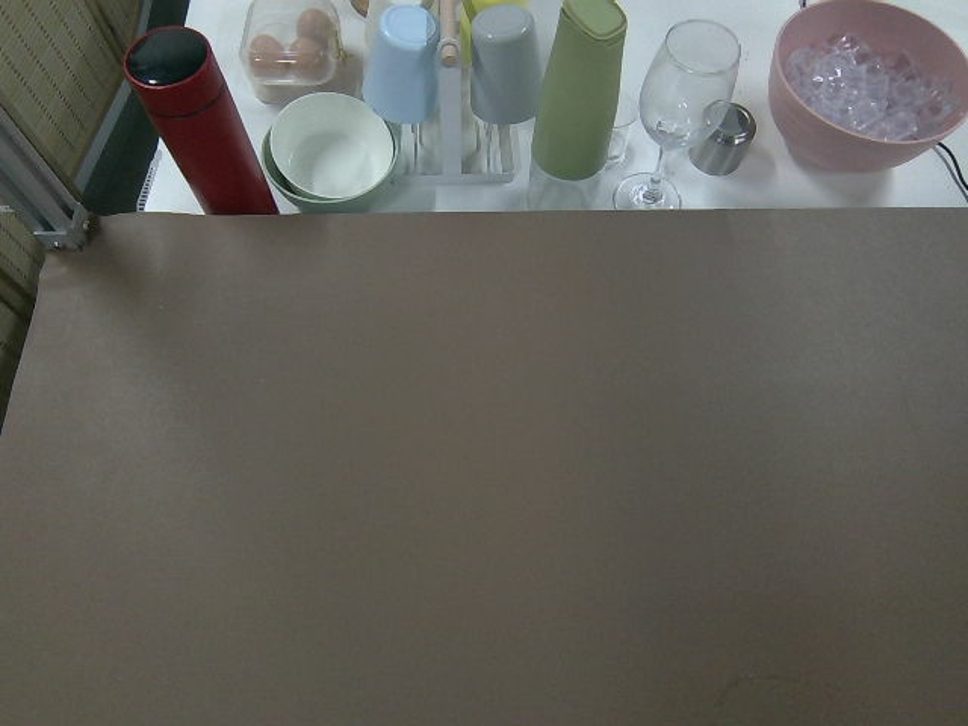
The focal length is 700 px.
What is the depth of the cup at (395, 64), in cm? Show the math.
Real span ≈ 6.2 cm
Edge pixels: (370, 63), (436, 66)
Apparent span = sqrt((436 - 370)^2 + (66 - 63)^2) = 66 px
Distance = focal length * real span / apparent span = 700 * 6.2 / 66 = 65.8 cm
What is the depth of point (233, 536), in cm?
48.7
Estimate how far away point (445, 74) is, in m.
0.610
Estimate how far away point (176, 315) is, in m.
0.559
